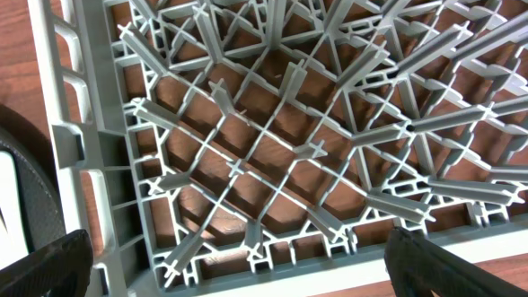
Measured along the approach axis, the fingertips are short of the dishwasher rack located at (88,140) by one hundred twenty-two millimetres.
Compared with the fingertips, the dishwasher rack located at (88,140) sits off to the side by one hundred ten millimetres to the left.
